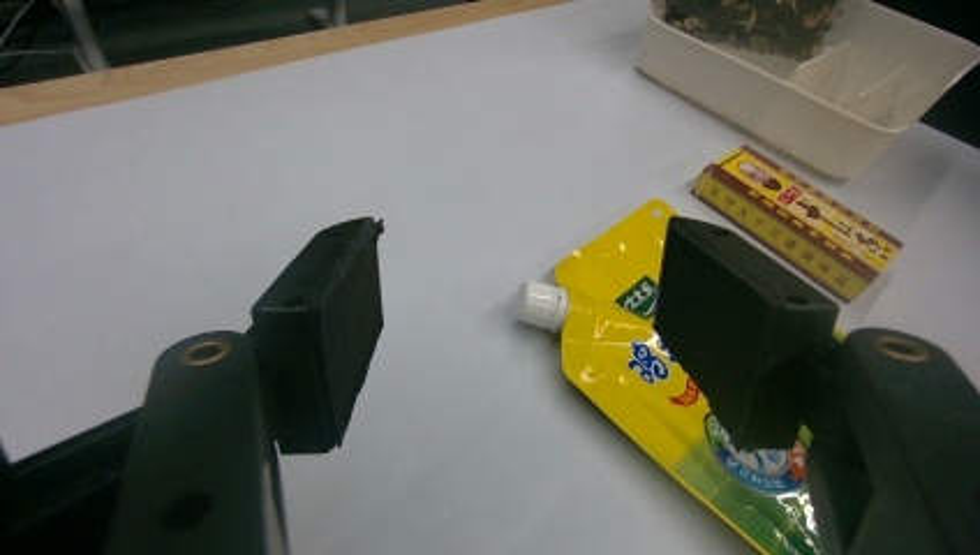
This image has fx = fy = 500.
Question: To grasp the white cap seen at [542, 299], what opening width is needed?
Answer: 2.3 centimetres

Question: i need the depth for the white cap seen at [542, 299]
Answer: 23.3 centimetres

